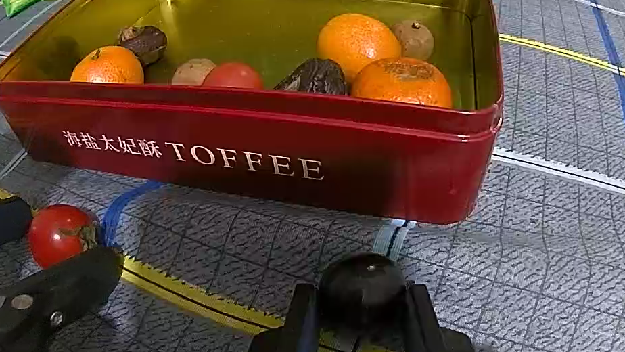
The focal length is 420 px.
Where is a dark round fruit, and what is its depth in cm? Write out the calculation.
Position in the image: (363, 290)
Edges: (317, 293), (404, 293)
Span in pixels = 404 − 317 = 87 px
Real span ≈ 2.4 cm
Depth = focal length × real span ÷ span in pixels = 420 × 2.4 ÷ 87 = 11.6 cm
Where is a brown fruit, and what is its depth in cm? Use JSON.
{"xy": [416, 39], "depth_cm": 19.2}
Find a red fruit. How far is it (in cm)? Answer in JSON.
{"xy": [63, 232], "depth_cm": 12.1}
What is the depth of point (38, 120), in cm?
14.6
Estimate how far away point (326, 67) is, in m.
0.16
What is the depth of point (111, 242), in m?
0.14
